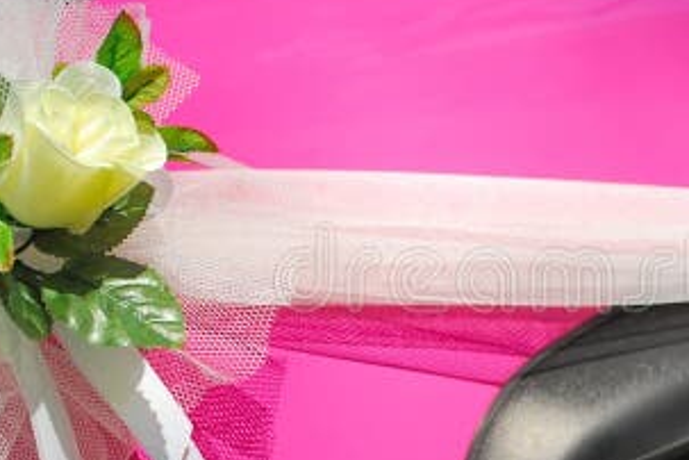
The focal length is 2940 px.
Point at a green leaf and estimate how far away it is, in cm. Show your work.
Position in the image: (121, 313)
Endpoints: (44, 304), (180, 317)
Span in the image = sqrt((180 - 44)**2 + (317 - 304)**2) = 137 px
Real span ~ 4.7 cm
Depth = focal length * real span / span in the image = 2940 * 4.7 / 137 = 100.9 cm
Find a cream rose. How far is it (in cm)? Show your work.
Position in the image: (71, 149)
Endpoints: (14, 217), (119, 80)
Span in the image = sqrt((119 - 14)**2 + (217 - 80)**2) = 173 px
Real span ~ 5.8 cm
Depth = focal length * real span / span in the image = 2940 * 5.8 / 173 = 98.6 cm
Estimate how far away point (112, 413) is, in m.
1.013
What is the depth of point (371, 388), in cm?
105.7
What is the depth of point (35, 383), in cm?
100.1
